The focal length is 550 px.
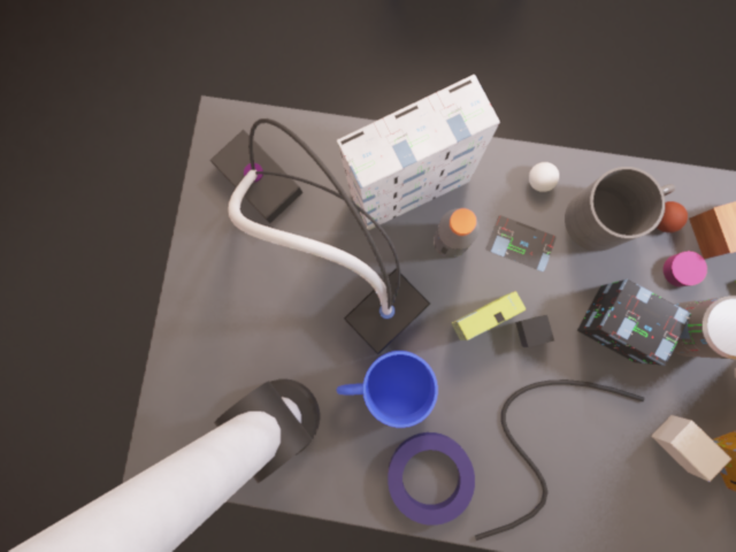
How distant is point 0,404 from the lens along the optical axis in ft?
4.901

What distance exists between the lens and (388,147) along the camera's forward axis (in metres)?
0.573

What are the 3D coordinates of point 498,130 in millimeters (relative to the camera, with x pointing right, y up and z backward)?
(361, 403, -1528)

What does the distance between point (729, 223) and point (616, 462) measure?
344 mm

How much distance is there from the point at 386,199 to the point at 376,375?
0.248 metres

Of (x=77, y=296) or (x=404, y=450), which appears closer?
(x=404, y=450)

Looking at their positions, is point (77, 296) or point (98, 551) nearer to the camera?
point (98, 551)

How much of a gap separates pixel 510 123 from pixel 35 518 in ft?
5.436

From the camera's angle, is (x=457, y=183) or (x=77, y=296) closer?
(x=457, y=183)

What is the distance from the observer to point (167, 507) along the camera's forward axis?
37.9 centimetres

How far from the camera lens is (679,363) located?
2.459 ft

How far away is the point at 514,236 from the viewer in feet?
2.550

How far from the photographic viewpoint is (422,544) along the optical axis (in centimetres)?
141.2

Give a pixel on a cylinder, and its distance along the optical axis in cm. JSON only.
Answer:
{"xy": [684, 269], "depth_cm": 73.8}

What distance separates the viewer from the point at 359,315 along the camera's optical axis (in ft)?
2.398

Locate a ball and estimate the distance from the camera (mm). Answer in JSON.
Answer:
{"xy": [673, 217], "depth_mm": 731}

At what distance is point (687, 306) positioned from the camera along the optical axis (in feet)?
2.323

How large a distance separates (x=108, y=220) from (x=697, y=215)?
4.644 feet

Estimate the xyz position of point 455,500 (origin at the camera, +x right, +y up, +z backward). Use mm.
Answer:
(114, -292, -717)
